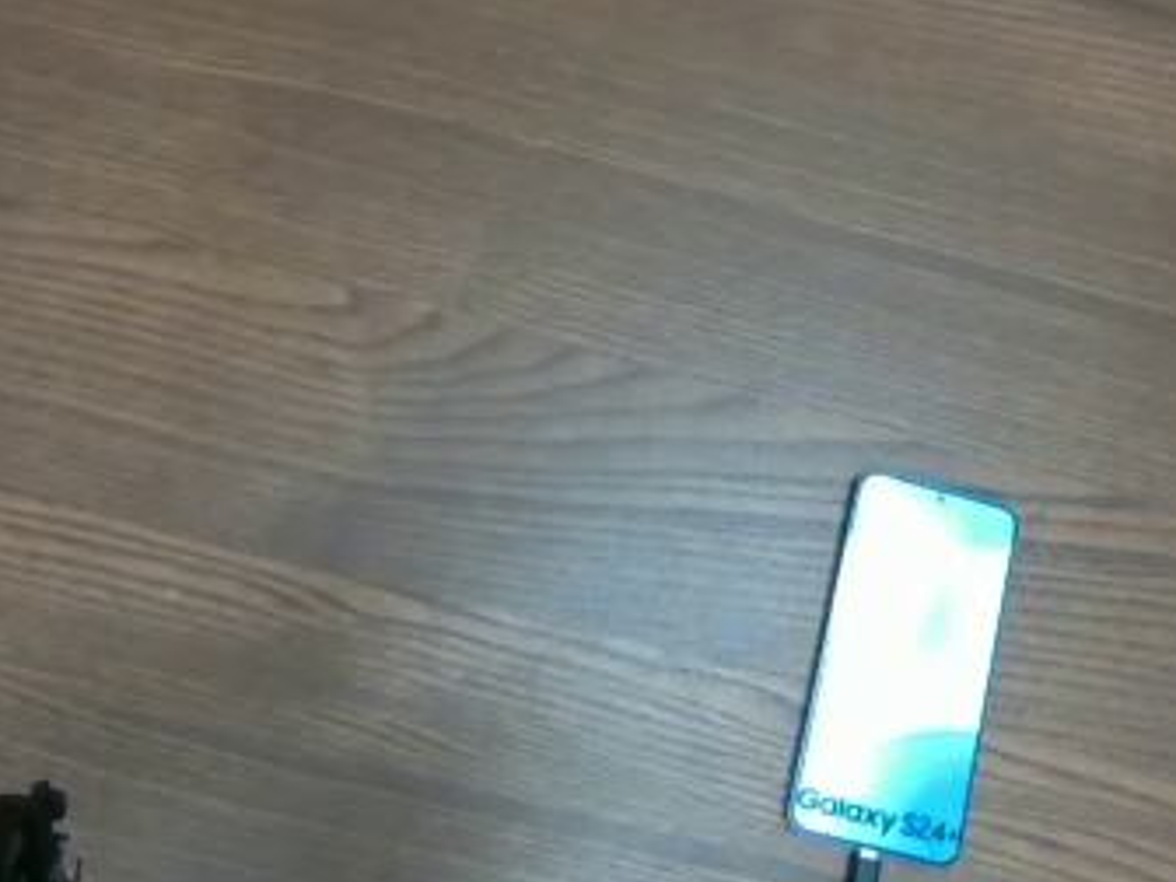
estimated width of the phone:
7.5 cm.
the phone depth estimate:
49.1 cm.
approx. length of the phone:
15.5 cm.
